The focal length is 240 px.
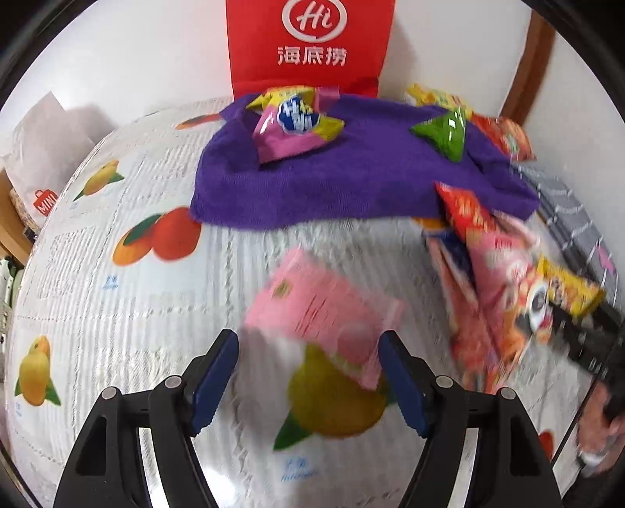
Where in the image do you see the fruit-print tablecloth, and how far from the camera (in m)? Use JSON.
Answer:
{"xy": [117, 297], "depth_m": 0.127}

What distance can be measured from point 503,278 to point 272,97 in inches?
8.81

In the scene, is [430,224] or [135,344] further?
[430,224]

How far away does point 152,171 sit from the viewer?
20.4 cm

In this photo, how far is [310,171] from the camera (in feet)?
0.476

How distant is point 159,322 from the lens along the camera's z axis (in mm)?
122

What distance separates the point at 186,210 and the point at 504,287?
22.6 centimetres

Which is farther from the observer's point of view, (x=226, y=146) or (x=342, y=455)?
(x=226, y=146)

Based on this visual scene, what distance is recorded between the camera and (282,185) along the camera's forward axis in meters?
0.143

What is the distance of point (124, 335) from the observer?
0.114 meters

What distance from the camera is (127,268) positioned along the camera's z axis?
140 millimetres

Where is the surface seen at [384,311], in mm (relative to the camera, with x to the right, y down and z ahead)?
(45, 24, 136)

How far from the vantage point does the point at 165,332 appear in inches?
4.69

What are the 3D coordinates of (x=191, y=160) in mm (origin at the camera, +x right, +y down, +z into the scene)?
(-124, -117, 212)

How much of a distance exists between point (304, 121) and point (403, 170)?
0.108m

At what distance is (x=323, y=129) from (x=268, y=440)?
239 millimetres

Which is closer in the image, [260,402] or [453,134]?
[260,402]

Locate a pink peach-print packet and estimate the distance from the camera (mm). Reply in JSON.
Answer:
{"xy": [324, 309], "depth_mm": 135}

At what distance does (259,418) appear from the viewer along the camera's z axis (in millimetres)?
99
